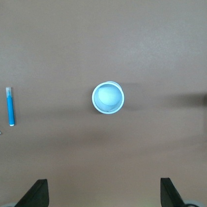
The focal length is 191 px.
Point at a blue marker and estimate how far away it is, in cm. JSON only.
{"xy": [9, 106], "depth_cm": 63.7}
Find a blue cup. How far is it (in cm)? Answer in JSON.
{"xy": [107, 98], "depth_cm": 62.1}
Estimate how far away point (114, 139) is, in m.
0.659
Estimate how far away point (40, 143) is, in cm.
67.1
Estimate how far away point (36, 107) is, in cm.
64.5
